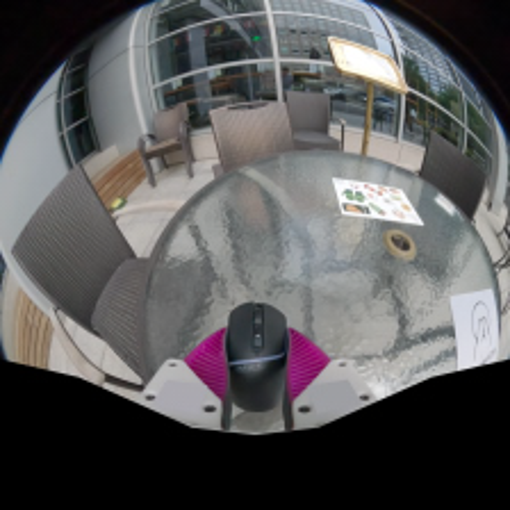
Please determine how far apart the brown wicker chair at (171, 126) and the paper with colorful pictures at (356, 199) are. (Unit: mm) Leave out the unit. 2679
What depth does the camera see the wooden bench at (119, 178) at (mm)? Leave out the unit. 2054
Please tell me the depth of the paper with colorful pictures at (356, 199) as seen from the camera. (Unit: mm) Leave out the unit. 397
